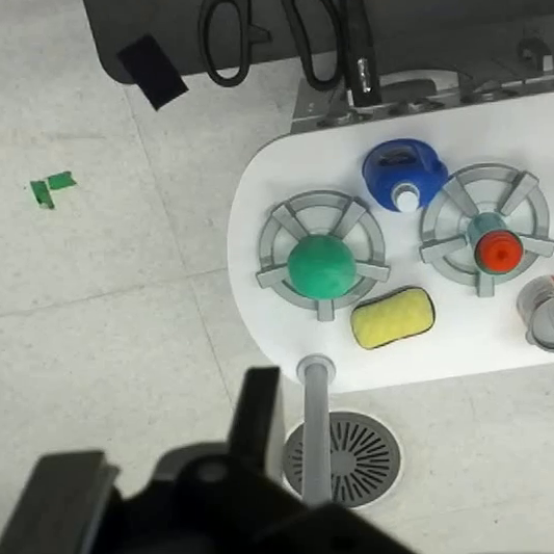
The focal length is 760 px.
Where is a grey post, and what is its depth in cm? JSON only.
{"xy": [317, 427], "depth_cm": 80.4}
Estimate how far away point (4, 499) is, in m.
1.62
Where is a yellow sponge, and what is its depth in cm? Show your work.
Position in the image: (393, 318)
Opposite edges: (351, 331), (433, 303)
Size in the image = √((433 − 351)² + (331 − 303)²) = 87 px
Actual size ≈ 9.3 cm
Depth = focal length × actual size ÷ size in the image = 760 × 9.3 ÷ 87 = 81.2 cm
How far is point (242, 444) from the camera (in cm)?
12.6
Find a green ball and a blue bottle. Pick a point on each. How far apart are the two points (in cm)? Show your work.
Green ball: pixel (321, 267), depth ≈ 77.4 cm
Blue bottle: pixel (404, 176), depth ≈ 74.6 cm
Offset across the image ≈ 12.1 cm
Depth offset = 77.4 − 74.6 = 2.8 cm
Straight-line distance = √(offset across the image² + depth offset²) = √(12.1² + 2.8²) = 12.4 cm
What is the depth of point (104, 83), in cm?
125.2
